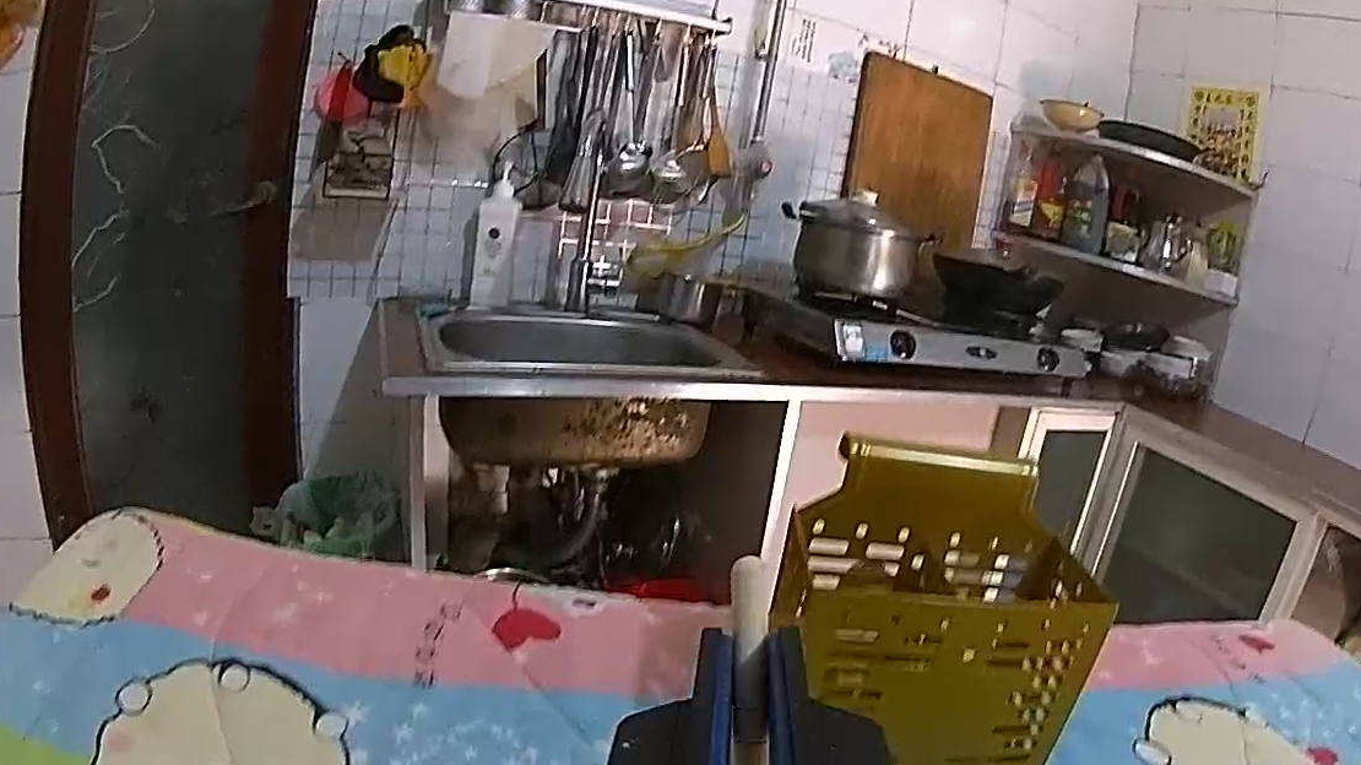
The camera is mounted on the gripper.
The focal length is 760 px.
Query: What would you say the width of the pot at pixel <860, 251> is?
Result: 25.0 cm
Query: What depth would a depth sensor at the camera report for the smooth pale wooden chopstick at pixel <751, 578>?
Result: 12.6 cm
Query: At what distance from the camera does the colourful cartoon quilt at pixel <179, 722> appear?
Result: 28.3 cm
